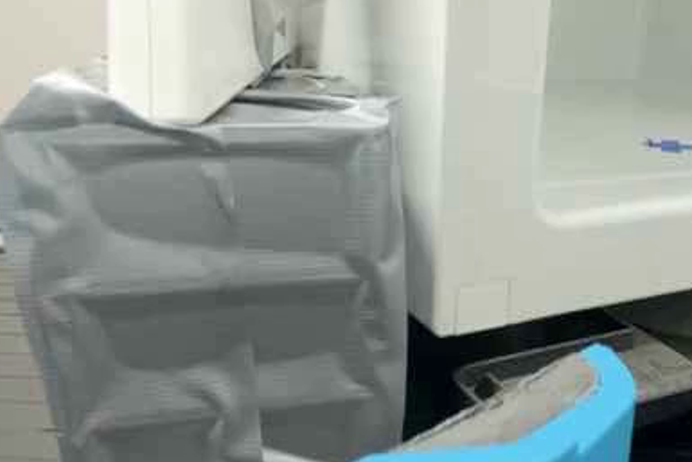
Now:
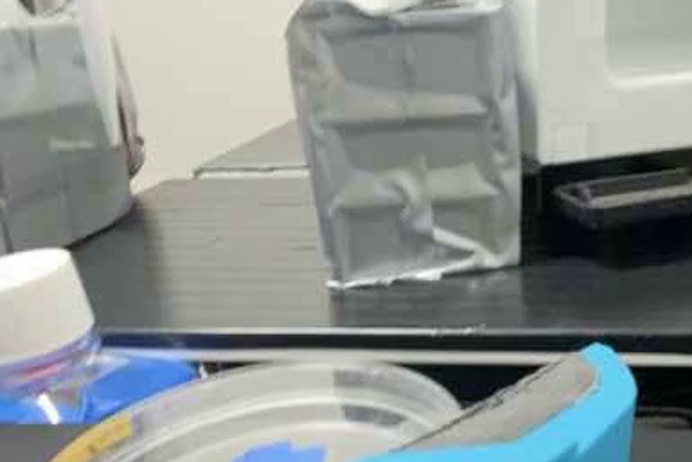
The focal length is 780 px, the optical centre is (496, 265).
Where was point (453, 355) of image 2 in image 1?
out of view
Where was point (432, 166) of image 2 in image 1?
[262, 359]
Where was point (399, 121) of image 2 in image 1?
[208, 293]
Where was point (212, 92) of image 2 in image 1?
[10, 84]
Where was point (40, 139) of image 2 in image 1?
out of view
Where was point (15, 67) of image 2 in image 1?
out of view
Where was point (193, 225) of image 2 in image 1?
out of view
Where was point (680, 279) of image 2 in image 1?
out of view
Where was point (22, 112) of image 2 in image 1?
out of view
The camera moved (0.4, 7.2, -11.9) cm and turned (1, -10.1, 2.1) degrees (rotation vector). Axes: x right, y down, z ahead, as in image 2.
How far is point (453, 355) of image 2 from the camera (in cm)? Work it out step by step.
In image 1: out of view, so can't triangulate
Depth by eye ~ 29.4 cm
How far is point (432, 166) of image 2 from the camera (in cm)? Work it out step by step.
In image 1: (262, 359)
Lens distortion: small
With the camera's turn undone = (262, 359) rotated by (-1, 10.1, -2.1) degrees = (409, 375)
Shift in y = 375 - 166 = 209 px
Pixels from centre = 375 - 265 = 110 px
Depth = (focal length * move down - pixels from centre * move ahead) / shift = (780 * 7.2 - 110 * (-11.9)) / 209 = (5616 - (-1309)) / 209 = 6925 / 209 = 33.1 cm
